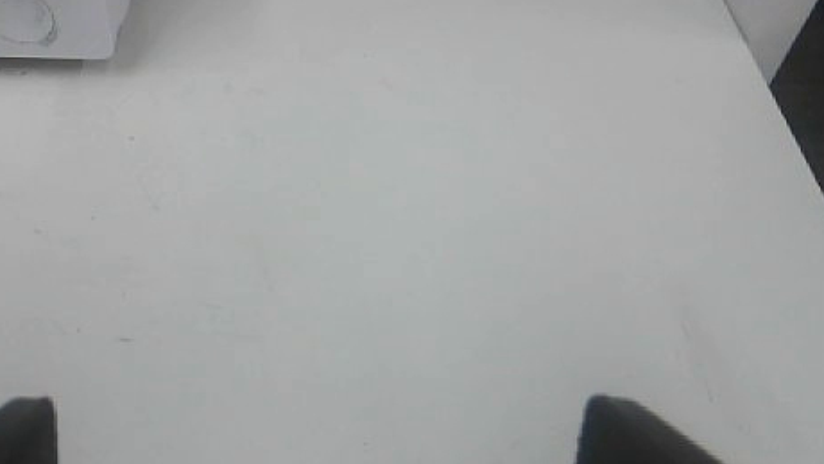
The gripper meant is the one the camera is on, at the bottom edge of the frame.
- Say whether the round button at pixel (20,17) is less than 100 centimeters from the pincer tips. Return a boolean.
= true
